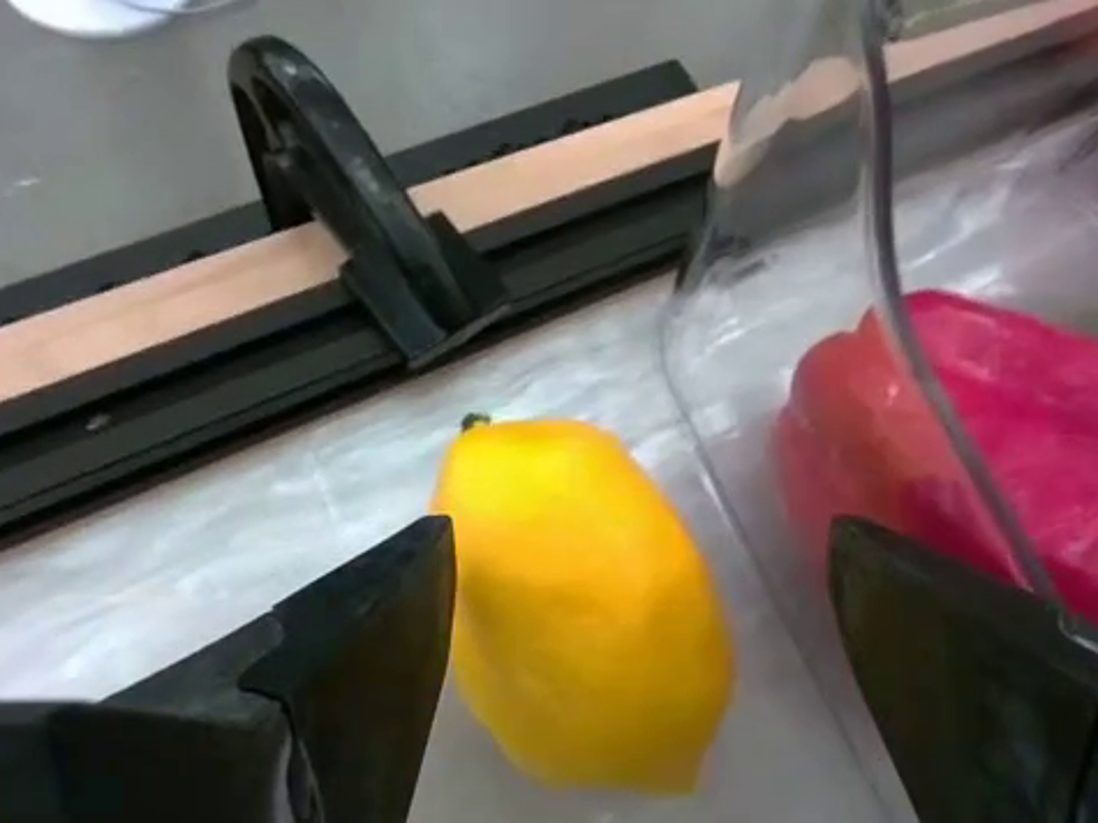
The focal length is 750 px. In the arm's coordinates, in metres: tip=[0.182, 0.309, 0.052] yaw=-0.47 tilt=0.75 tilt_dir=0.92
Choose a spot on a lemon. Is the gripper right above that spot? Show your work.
Lemon: pixel (579, 606)
Spot straight below the gripper: (635, 560)
Error right in the image ≈ -0.008 m
Error up in the image ≈ -0.007 m
Image right, in the arm's axes = (cos(yaw), sin(yaw)) = (cos(-0.47), sin(-0.47)) = (0.892, -0.453)
Image up, in the arm's axes = (-sin(yaw), cos(yaw)) = (0.453, 0.892)
Move = error right × image right + error up × image up = -0.008 × (0.892, -0.453) + (-0.007) × (0.453, 0.892) = (-0.010, -0.003) m
Goal = tip + move = (0.182, 0.309) + (-0.010, -0.003) = (0.172, 0.306) m
Length of the move = √((-0.010)² + (-0.003)²) = 0.010 m
Lined up (within 0.02 m)? 0.010 < 0.02, so yes
